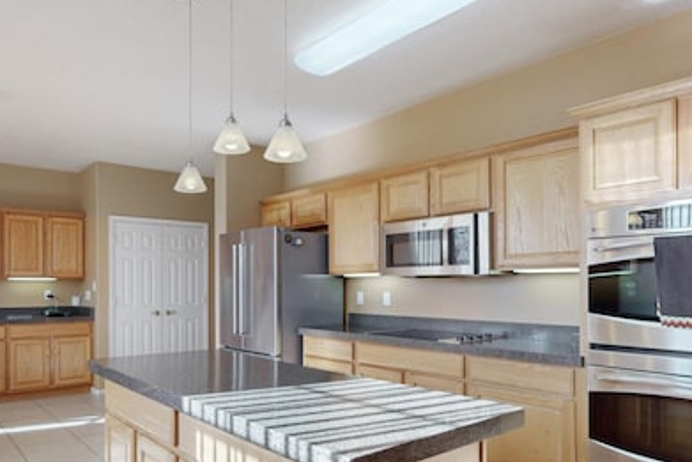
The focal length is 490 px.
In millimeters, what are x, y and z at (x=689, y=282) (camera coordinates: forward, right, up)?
(2394, 1429, -241)

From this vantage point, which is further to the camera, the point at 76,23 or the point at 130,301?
the point at 130,301

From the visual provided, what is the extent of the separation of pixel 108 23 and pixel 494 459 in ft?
10.8

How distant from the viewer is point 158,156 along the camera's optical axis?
536 cm

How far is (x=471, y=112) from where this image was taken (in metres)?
3.89

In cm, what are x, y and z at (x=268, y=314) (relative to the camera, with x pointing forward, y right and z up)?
(404, -67, -71)

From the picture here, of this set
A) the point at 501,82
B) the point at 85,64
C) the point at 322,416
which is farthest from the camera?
the point at 501,82

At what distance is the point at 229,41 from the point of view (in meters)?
2.96

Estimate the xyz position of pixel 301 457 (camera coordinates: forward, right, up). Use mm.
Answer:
(1043, -100, -502)

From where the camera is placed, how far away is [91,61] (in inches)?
120

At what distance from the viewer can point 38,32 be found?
267cm

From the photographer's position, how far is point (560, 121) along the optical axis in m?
3.44

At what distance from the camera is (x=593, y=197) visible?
2775 millimetres

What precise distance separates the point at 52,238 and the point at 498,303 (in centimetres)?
481

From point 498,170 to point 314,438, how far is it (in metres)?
2.59

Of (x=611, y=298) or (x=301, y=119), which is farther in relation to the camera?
(x=301, y=119)

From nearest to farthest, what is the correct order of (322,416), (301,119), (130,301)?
(322,416), (301,119), (130,301)

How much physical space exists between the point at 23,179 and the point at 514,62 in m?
5.26

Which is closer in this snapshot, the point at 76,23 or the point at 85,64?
the point at 76,23

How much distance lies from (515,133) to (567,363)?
1.60 meters

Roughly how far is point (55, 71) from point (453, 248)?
2.93 meters

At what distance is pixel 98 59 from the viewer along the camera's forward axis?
9.98 feet

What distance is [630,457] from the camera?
2.50m
